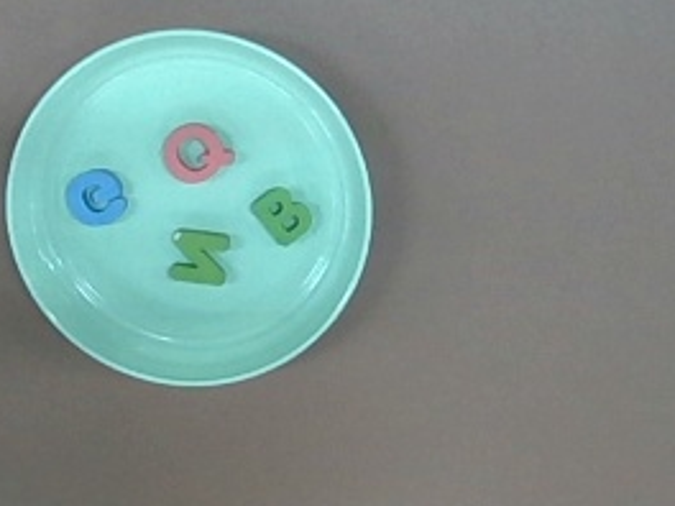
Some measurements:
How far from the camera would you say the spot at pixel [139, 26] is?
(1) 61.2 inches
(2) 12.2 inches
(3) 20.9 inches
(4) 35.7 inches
(3) 20.9 inches
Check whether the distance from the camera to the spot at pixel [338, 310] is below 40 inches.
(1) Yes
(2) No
(1) Yes
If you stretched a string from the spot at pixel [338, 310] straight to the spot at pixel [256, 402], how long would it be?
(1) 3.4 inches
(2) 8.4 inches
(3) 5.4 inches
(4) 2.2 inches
(1) 3.4 inches
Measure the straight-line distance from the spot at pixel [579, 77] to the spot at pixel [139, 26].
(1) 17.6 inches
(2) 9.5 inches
(2) 9.5 inches
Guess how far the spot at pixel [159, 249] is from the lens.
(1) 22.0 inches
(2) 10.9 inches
(1) 22.0 inches
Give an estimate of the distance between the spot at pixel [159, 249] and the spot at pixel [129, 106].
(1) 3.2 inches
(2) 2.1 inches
(1) 3.2 inches
